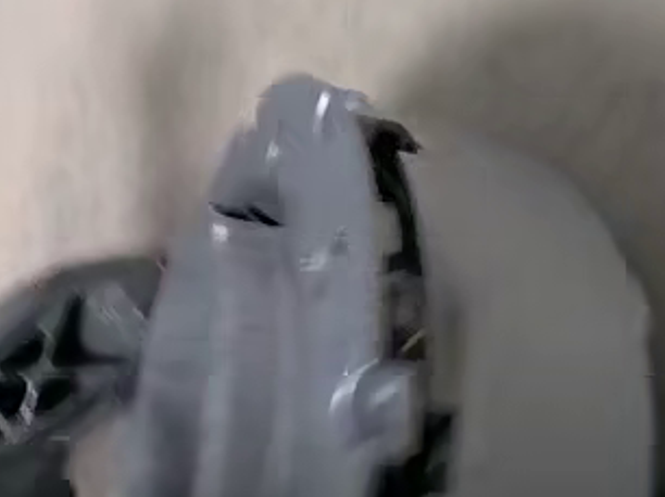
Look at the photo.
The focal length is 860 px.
**At what distance from the camera does the spot at (646,53) appear?
Options: 2.0 cm | 3.5 cm | 6.1 cm | 10.4 cm**
10.4 cm

**At what distance from the camera does the spot at (61,176) appear?
Options: 29.7 cm | 16.2 cm**
29.7 cm

**At what distance from the camera does the spot at (440,213) appear?
Options: 11.7 cm | 8.1 cm**
8.1 cm

**At what distance from the camera does the spot at (518,428) appear?
Options: 7.4 cm | 4.4 cm**
7.4 cm

